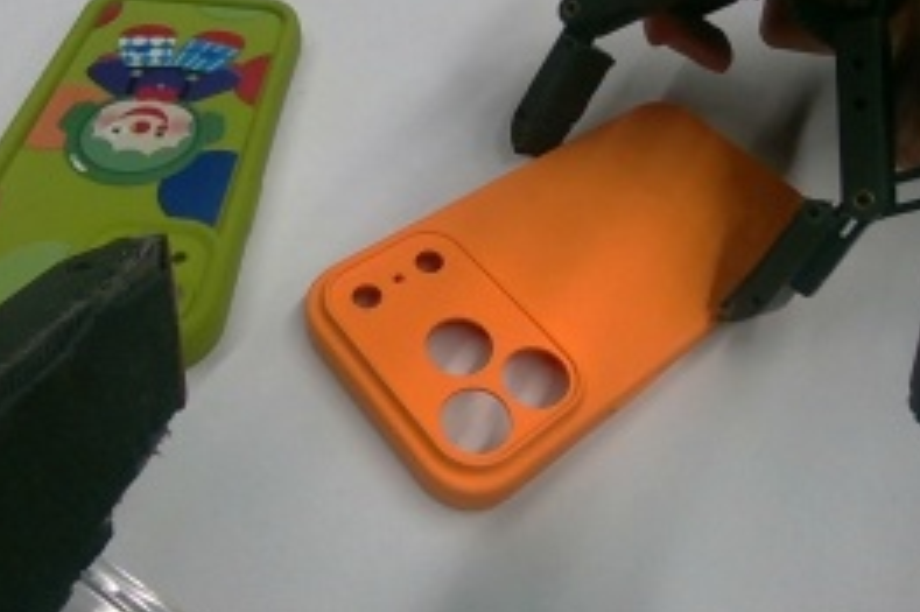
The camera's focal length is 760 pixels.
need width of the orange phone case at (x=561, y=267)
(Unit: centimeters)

Somewhere near 7.6 cm.

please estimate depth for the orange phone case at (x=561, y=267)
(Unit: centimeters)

Looks like 21.3 cm.

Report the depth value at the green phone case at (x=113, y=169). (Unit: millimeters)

220 mm from the camera.

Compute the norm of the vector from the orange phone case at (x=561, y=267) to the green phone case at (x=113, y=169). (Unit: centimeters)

Roughly 13.2 cm.

